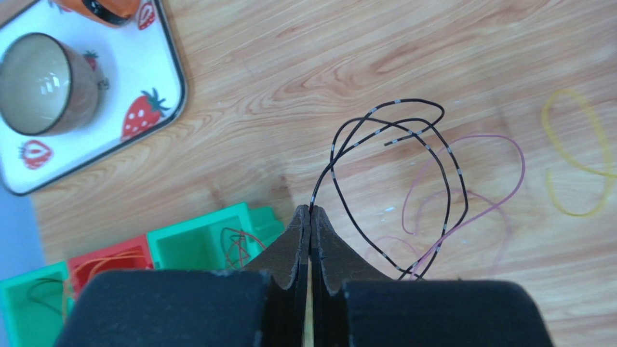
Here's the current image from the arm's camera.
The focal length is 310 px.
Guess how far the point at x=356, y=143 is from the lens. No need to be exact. 341 millimeters
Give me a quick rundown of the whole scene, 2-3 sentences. A dark gripper is over a wood-grain table, with a looped black cord at its tip and pink and yellow cords lying to the right. At the lower left are green and red open bins with some cords in them. A white tray with a strawberry pattern sits at the upper left, holding a greyish cup and part of an orange-brown item.
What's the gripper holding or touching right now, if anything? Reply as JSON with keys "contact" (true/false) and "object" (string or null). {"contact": true, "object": "black cord"}
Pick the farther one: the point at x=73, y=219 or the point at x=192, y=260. the point at x=73, y=219
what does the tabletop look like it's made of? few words Wood, or a wood-look surface
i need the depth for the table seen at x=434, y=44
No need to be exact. 319 millimeters
